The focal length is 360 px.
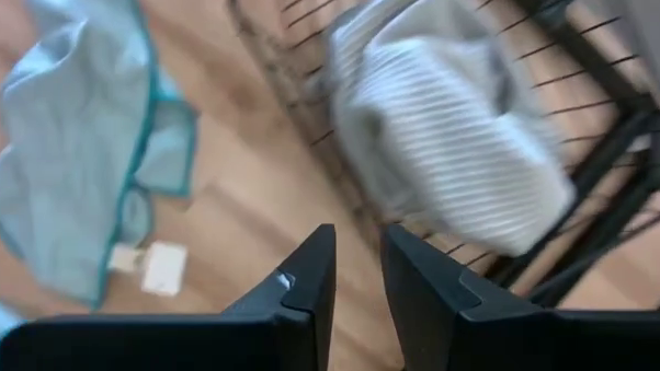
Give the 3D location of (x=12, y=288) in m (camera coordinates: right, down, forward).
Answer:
(-0.306, 0.099, 0.346)

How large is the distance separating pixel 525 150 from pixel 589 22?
0.604 feet

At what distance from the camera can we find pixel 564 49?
34.0cm

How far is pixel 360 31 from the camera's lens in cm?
30.3

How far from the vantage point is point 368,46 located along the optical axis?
29.6cm

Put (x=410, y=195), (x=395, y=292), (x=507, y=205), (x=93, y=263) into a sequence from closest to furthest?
(x=395, y=292), (x=507, y=205), (x=410, y=195), (x=93, y=263)

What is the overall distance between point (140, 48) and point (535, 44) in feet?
1.211

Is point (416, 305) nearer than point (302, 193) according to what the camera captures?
Yes

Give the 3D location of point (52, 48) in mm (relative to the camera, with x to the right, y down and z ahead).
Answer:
(-217, -107, 278)

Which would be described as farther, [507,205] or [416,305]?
[507,205]

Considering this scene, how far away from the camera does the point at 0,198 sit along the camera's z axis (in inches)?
13.21

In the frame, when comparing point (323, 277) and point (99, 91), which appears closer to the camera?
point (323, 277)

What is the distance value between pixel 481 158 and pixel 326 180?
0.152 meters

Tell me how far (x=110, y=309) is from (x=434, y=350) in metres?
0.382

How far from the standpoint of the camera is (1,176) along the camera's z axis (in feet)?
1.091

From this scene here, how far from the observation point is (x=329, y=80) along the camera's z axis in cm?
31.9

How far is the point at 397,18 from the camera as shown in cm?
29.2

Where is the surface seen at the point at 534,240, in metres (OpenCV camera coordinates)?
(0.157, 0.042, 0.271)

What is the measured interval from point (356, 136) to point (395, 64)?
0.210 ft

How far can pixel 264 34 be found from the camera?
0.331 m

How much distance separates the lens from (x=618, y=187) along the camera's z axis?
1.168ft

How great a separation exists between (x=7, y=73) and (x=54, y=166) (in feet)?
0.317

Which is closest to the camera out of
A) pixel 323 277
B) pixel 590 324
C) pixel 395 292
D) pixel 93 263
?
pixel 590 324
